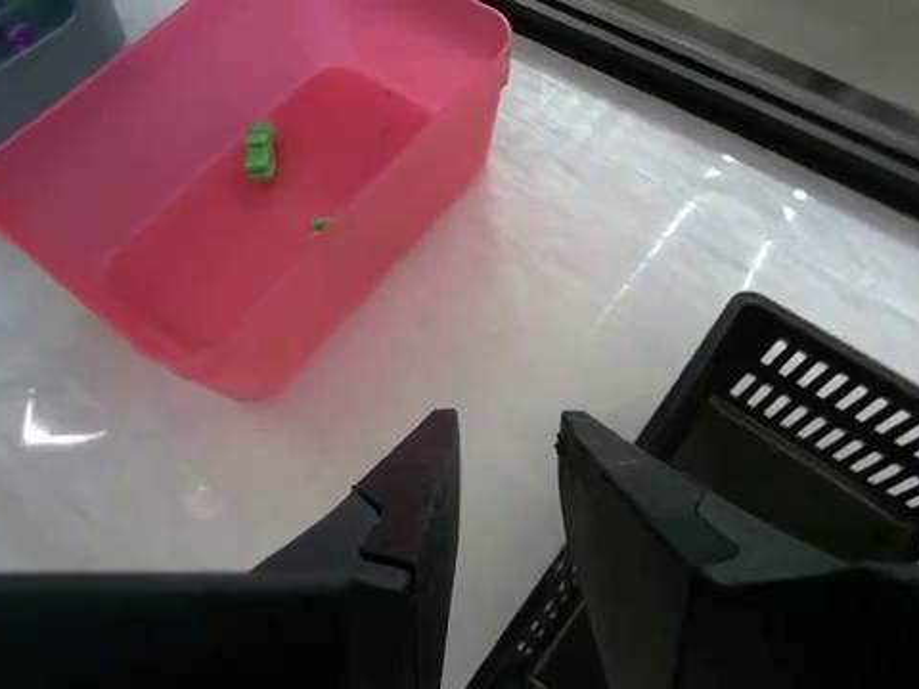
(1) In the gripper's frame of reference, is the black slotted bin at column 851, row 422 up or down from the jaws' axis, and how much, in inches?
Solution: Go 1.7 in down.
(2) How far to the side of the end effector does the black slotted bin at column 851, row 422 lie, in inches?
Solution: It comes to 4.7 in right.
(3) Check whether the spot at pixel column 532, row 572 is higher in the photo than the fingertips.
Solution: No.
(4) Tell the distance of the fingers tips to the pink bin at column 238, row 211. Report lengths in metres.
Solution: About 0.230 m.
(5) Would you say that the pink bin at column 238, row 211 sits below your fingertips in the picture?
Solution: No.
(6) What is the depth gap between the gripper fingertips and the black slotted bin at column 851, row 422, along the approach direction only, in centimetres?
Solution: About 9.1 cm, forward only.
